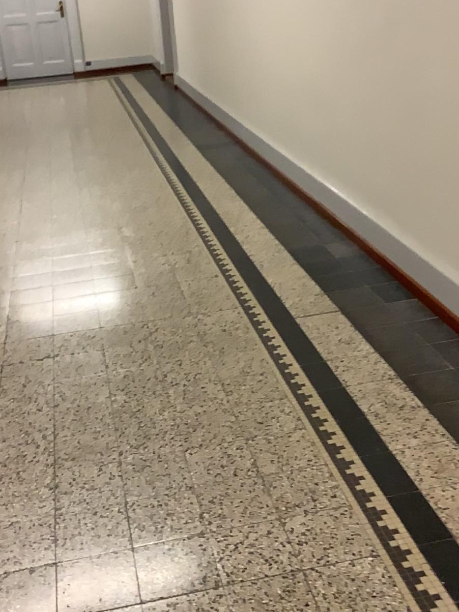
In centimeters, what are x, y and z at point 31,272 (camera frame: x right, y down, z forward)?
(-101, -17, 413)

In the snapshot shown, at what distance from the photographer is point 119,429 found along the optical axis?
2738 millimetres

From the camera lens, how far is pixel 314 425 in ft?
8.77

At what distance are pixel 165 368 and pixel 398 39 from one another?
1.67m

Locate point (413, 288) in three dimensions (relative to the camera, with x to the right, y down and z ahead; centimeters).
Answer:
(80, -8, 360)

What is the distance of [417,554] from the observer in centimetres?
211

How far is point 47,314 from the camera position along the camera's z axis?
3.64 metres

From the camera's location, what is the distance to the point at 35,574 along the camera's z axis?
2.13 metres

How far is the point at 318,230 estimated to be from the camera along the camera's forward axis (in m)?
4.41

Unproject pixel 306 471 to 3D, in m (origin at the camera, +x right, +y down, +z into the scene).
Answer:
(0.23, 0.48, 2.45)

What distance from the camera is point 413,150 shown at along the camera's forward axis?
342 cm

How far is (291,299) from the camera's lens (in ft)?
11.8

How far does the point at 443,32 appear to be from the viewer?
295cm

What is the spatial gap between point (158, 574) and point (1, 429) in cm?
93

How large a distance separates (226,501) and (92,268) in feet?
6.69
